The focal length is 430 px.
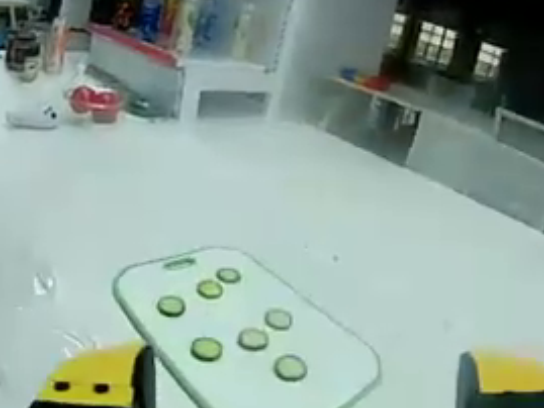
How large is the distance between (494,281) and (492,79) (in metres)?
3.74

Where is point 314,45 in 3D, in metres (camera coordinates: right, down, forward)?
(0.305, -1.169, 2.985)

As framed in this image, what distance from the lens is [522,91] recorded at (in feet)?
11.41

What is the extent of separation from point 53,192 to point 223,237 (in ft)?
0.94

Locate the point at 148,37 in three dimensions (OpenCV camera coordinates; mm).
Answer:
(-400, -515, 1237)

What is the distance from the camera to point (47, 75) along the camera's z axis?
125.7 centimetres

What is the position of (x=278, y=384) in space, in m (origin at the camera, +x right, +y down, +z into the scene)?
(0.003, 0.176, 0.388)

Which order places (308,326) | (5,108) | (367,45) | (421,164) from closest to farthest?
1. (308,326)
2. (5,108)
3. (421,164)
4. (367,45)

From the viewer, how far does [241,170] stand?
0.89 metres

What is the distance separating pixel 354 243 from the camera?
27.57 inches

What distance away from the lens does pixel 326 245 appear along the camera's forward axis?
676mm

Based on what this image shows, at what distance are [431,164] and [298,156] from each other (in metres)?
0.41

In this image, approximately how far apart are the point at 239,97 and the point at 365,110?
204.8 cm

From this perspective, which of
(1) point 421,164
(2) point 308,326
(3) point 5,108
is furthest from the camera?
(1) point 421,164

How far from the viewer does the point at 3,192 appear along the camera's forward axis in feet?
1.90

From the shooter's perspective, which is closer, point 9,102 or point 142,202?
point 142,202

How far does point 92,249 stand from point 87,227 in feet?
0.18

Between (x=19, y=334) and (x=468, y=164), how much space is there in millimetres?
1112

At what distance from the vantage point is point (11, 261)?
1.476 ft

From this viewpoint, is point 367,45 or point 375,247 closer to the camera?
point 375,247

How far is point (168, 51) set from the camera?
111.0cm

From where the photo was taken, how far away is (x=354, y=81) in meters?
2.78

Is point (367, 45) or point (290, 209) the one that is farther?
point (367, 45)
